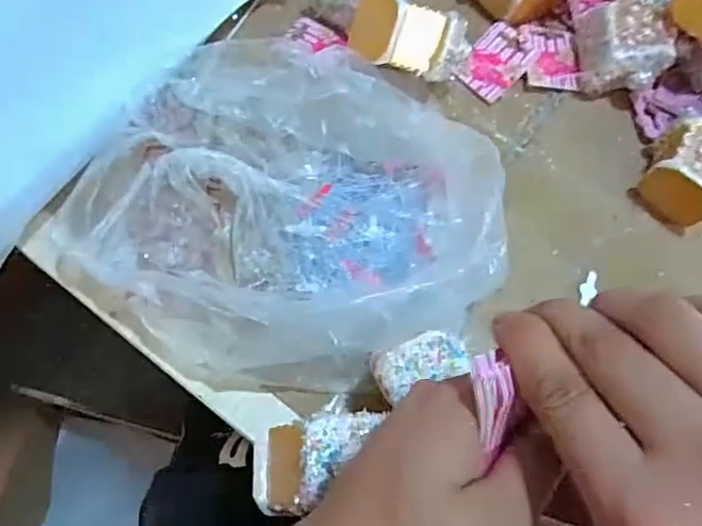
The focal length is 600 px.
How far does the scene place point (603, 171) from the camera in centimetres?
46.7

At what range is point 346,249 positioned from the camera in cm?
40.8

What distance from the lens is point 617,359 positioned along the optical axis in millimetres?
196

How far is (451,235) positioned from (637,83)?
215mm

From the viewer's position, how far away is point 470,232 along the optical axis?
1.206 feet

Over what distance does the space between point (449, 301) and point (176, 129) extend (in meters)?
0.23

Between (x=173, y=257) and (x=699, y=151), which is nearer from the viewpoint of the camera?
(x=173, y=257)

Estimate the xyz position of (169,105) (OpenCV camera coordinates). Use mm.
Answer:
(-132, -114, 424)

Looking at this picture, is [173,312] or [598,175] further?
[598,175]

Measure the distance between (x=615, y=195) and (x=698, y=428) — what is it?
32.7cm

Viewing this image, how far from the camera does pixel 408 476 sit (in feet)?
0.68

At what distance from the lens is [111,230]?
0.37 metres

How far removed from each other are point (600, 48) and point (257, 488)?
0.40m

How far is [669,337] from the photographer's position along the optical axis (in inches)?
7.52

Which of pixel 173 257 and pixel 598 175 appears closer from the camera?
pixel 173 257

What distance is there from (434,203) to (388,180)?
0.121 ft

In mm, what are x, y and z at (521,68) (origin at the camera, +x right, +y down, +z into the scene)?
(134, -154, 483)

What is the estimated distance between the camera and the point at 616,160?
1.530 feet

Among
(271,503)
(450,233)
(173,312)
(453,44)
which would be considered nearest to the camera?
(271,503)

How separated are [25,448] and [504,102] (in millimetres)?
664

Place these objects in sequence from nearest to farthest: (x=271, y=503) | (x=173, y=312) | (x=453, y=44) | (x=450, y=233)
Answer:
(x=271, y=503) → (x=173, y=312) → (x=450, y=233) → (x=453, y=44)

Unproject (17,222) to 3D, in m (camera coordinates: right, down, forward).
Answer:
(-0.228, -0.028, 0.392)

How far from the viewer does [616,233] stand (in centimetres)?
46.4
